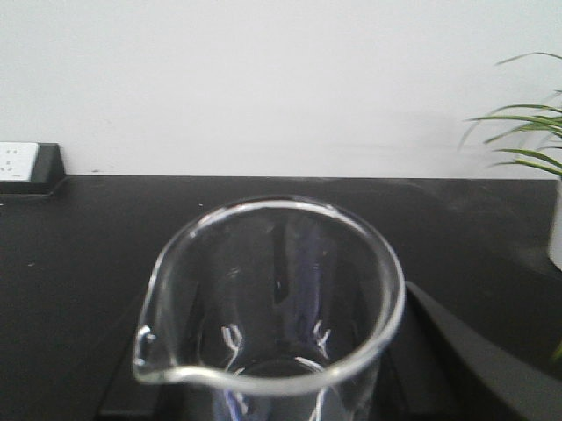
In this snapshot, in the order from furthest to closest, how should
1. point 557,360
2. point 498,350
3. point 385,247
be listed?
point 557,360
point 385,247
point 498,350

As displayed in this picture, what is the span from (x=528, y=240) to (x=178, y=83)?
2.185 ft

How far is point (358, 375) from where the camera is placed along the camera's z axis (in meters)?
0.085

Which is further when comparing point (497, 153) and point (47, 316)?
point (497, 153)

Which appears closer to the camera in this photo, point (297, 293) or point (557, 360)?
point (297, 293)

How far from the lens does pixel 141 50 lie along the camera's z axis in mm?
765

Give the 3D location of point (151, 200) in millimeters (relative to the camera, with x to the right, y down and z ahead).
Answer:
(-239, 7, 801)

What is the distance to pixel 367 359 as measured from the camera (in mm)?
84

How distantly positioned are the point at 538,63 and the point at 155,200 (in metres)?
0.763

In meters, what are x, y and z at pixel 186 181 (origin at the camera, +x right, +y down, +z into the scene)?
(-0.191, -0.032, 0.874)

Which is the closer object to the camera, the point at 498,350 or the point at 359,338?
the point at 498,350

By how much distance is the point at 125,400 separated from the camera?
7.5cm

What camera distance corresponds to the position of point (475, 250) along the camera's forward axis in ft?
2.270

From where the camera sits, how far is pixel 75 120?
0.821 meters

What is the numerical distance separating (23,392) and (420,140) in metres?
0.776

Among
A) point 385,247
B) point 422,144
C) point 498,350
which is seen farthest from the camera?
point 422,144

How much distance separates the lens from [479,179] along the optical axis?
0.944m

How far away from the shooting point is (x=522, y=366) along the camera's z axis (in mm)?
78

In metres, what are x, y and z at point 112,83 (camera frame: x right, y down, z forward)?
(-0.306, -0.206, 0.790)

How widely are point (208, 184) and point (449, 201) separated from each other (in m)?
0.475

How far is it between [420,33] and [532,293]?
0.473 metres

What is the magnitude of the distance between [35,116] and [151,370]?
2.844 ft

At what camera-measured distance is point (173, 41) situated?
2.496ft
